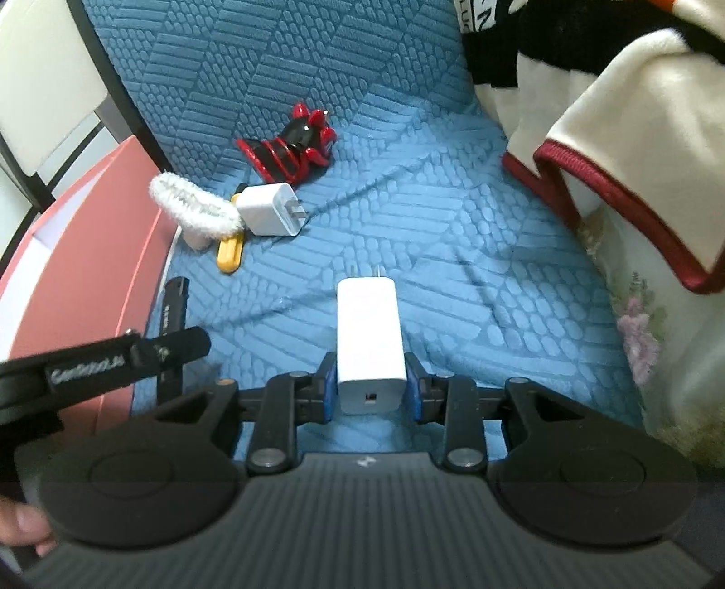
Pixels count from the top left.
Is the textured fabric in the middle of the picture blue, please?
Yes, the textured fabric is blue.

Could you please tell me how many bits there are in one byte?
Eight bits

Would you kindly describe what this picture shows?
A black gripper is positioned around a tall white block on a quilted blue cover, with a white plug, a fluffy white item, a red and black object, a pink container and a cream blanket with red trim nearby.

Quick one: depth of the tall white charger at <369, 335>, in inches?
~5.1 in.

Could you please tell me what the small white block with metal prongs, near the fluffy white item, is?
It looks like a plug-in charger.

